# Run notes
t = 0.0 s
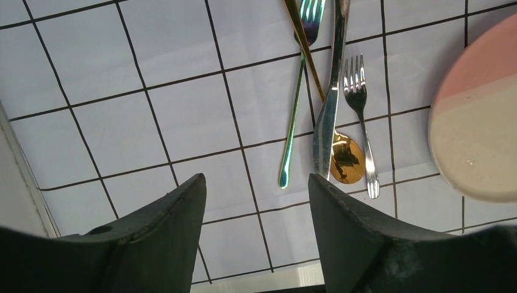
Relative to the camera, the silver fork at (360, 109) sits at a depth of 11in.
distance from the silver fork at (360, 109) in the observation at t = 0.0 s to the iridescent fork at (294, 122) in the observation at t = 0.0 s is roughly 3in
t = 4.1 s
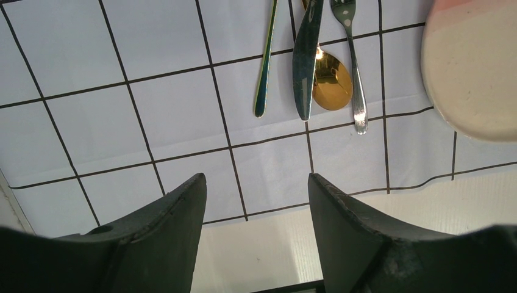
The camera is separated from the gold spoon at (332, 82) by 10in.
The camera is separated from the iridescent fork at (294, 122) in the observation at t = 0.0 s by 11in.
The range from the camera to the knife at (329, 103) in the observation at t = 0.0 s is 11in.
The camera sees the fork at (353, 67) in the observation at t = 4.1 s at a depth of 10in.
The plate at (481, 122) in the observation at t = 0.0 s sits 11in from the camera.
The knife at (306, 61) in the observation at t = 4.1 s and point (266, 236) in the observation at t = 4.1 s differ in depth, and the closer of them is the knife at (306, 61) in the observation at t = 4.1 s.
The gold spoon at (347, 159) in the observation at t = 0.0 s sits 11in from the camera.
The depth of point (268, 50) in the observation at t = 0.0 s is 10in.
